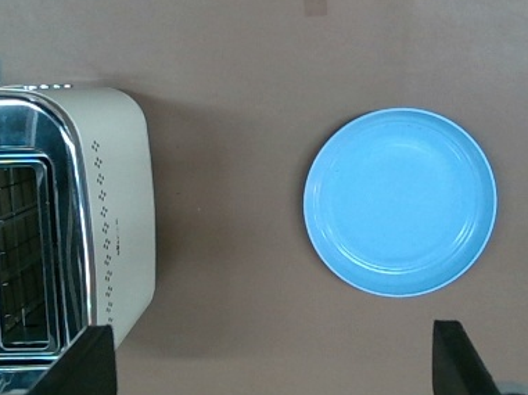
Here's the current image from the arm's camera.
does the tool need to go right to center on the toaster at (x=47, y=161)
no
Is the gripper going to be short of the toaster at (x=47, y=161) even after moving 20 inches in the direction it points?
no
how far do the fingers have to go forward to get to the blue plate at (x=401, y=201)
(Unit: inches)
about 15.7 inches
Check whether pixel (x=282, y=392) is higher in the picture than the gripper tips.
no
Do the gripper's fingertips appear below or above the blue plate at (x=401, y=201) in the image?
below
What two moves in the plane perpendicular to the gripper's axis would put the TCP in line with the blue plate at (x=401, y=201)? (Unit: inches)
right by 4.1 inches; down by 1.8 inches
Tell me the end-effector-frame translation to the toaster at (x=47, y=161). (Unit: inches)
left by 7.1 inches; up by 0.9 inches; forward by 8.8 inches
